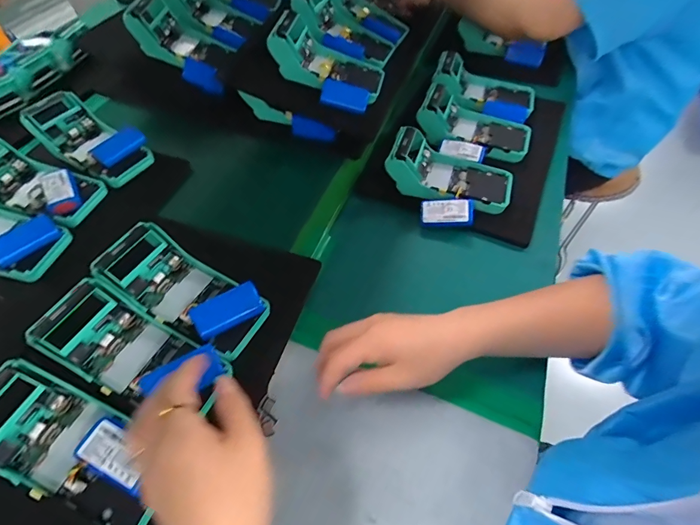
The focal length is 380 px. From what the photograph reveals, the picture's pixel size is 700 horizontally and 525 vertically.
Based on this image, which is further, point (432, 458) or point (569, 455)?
point (432, 458)

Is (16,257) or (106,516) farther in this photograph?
(16,257)

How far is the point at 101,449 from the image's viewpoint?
12.10 inches

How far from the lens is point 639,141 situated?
79.4 cm

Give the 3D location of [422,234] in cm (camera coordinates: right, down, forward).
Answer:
(9.8, -3.8, 51.5)

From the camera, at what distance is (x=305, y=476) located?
1.120 ft

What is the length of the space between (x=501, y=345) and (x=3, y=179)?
25.04 inches

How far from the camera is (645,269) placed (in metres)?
0.328

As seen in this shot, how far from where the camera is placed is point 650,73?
0.725 m

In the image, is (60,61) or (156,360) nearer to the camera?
(156,360)

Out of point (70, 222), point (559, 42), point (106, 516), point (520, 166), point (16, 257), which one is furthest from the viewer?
point (559, 42)

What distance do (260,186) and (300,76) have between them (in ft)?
0.565

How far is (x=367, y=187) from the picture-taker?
670 mm

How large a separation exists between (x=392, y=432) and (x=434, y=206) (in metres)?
0.284

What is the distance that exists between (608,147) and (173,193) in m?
0.851

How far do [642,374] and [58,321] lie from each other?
522 millimetres

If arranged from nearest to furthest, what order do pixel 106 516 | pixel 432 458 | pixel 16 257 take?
pixel 106 516 < pixel 432 458 < pixel 16 257

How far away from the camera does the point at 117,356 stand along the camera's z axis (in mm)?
379

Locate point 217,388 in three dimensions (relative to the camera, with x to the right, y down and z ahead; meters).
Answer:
(-0.098, 0.093, 0.284)

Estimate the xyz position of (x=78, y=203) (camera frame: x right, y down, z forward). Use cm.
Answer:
(-34.4, -7.5, 48.5)

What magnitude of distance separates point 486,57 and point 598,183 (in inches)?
17.11

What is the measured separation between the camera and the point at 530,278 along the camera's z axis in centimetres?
49.9

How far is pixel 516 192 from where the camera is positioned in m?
0.536
